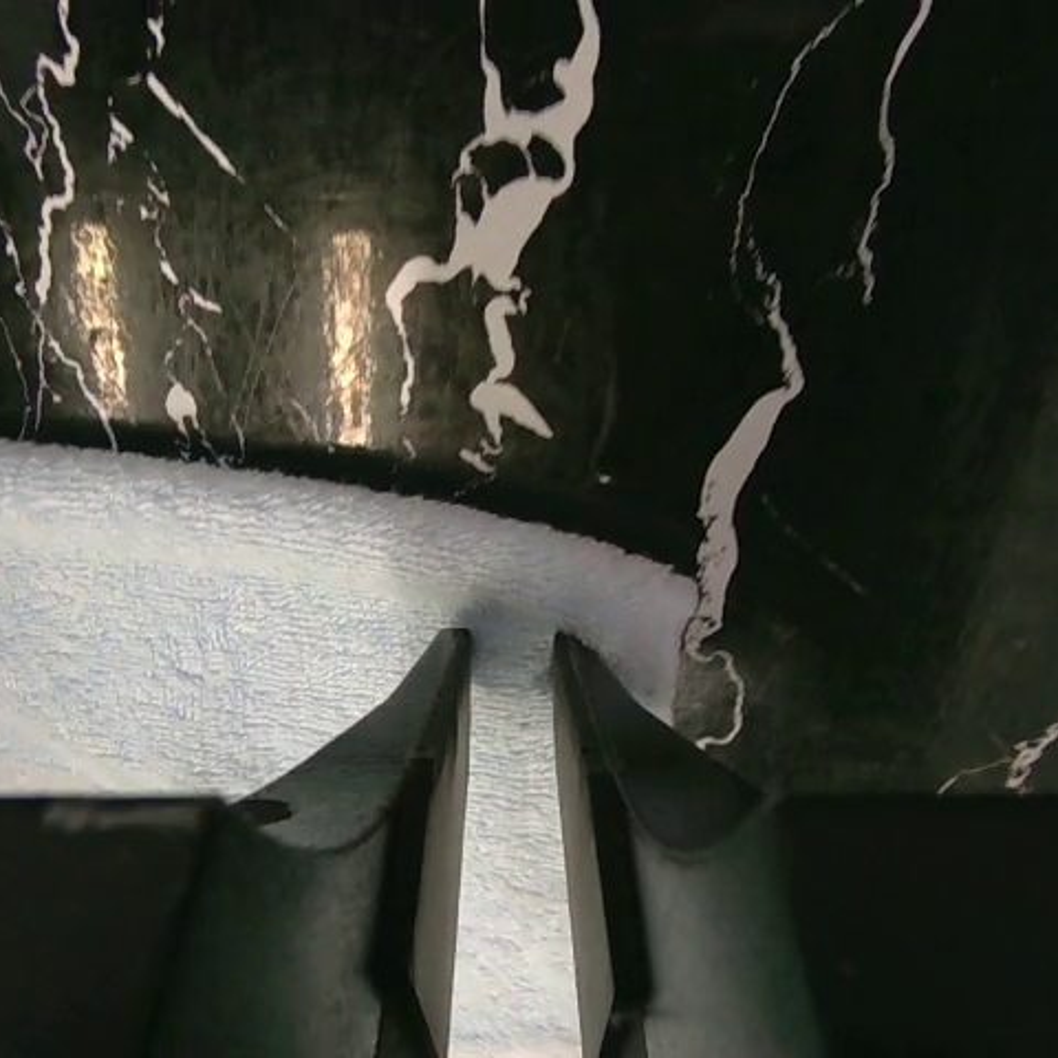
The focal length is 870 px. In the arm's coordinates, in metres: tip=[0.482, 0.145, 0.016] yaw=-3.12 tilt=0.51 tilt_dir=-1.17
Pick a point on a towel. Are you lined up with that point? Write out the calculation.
Towel: at (38, 618)
Spot straight below the gripper: (514, 641)
Offset right in the picture ~ -0.097 m
Offset up in the picture ~ -0.005 m, after correcting for the viewing angle (in raw pixels, the point is above the landing spot)
Picture right, in the arm's axes = (cos(yaw), sin(yaw)) = (cos(-3.12), sin(-3.12)) = (-1.000, -0.022)
Picture up, in the arm's axes = (-sin(yaw), cos(yaw)) = (0.022, -1.000)
Move = offset right * picture right + offset up * picture up = -0.097 * (-1.000, -0.022) + (-0.005) * (0.022, -1.000) = (0.097, 0.007) m
Target = tip + move = (0.482, 0.145) + (0.097, 0.007) = (0.579, 0.152) m
Distance to move = sqrt(0.097**2 + 0.007**2) = 0.097 m
Lined up (within 0.02 m)? 0.097 >= 0.02, so no
